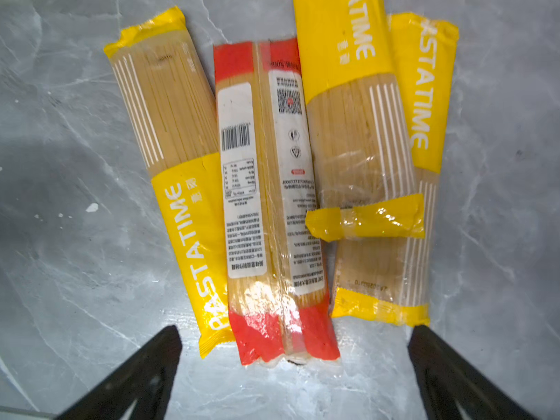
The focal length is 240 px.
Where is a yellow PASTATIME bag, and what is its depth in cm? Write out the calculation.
Location: (165, 89)
Opposite edges: (143, 23), (227, 289)
Span in the image = √((227 - 143)² + (289 - 23)²) = 279 px
Real span ≈ 26.9 cm
Distance from the camera = focal length × real span / span in the image = 240 × 26.9 / 279 = 23.1 cm
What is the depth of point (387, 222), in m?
0.173
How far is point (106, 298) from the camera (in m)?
0.237
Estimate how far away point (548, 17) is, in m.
0.236
